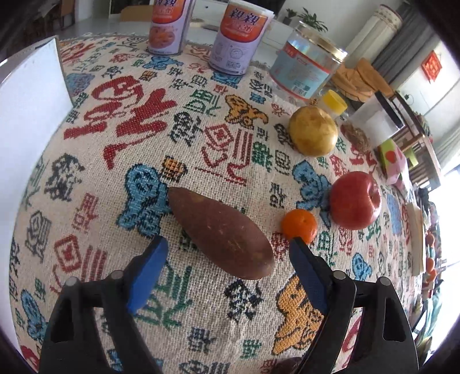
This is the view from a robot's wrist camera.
Input: Which side of the yellow fruit located at x=313, y=131 do I nudge, left or right, so it ends up farther from the middle of the image?
Output: Left.
Input: Suppose a depth sensor's output is colored so far things are bright and near things are dark. Which of the yellow fruit located at x=313, y=131 or the brown sweet potato shows up brighter?
Output: The yellow fruit.
Input: In photo terms, if a rope tied to the red apple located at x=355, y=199 is pulled leftwards, does the red apple move away from the centre or toward the centre?
Output: Toward the centre.
Input: In a per-half count of items, which half's total, left or right, does the red apple not add to?
Output: Left.
Input: In standard image coordinates, is the x value of the yellow fruit located at x=313, y=131 greater than half the image width?
Output: Yes.
